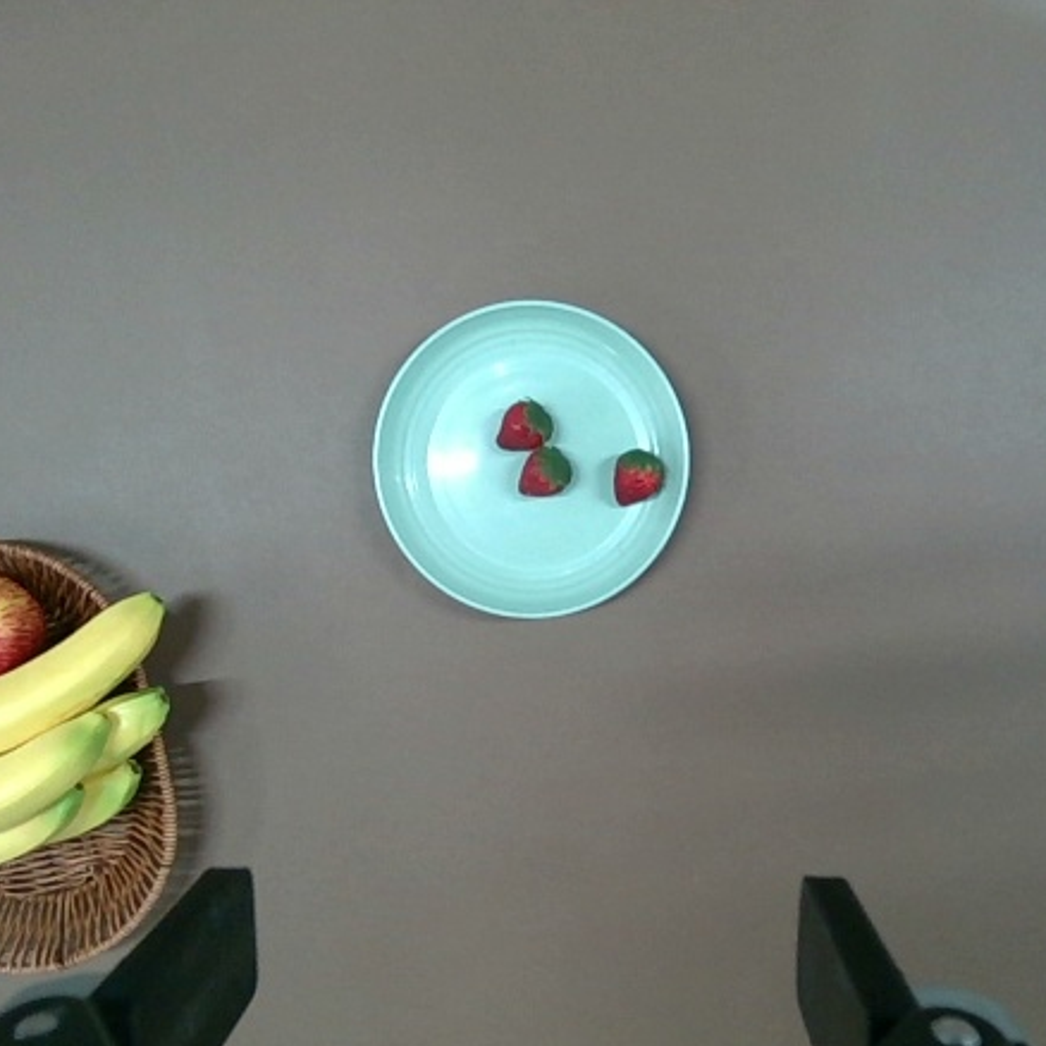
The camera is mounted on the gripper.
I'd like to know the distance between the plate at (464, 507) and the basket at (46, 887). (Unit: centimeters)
37.4
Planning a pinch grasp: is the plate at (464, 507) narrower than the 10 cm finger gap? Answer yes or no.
No.
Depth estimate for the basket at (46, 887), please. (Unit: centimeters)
60.6
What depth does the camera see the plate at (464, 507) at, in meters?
0.601
